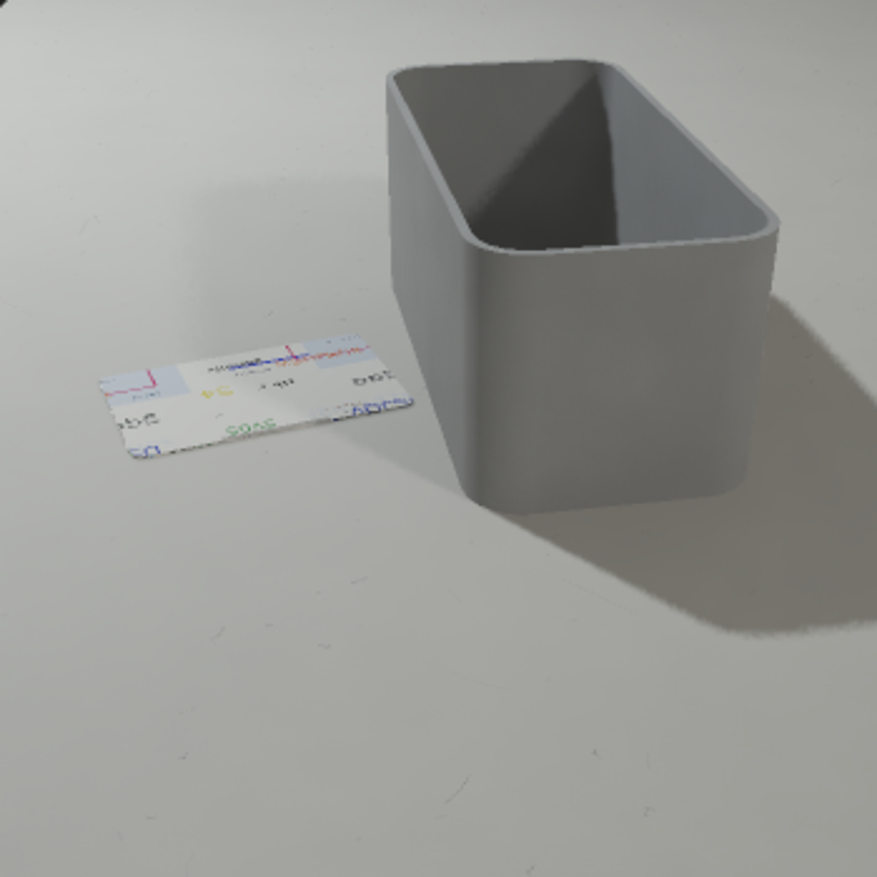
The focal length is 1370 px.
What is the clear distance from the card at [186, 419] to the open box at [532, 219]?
0.6 centimetres
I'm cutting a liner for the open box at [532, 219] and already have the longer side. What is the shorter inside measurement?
7.6 centimetres
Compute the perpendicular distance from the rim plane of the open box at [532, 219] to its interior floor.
7.0 centimetres
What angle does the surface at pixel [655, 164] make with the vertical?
0 deg
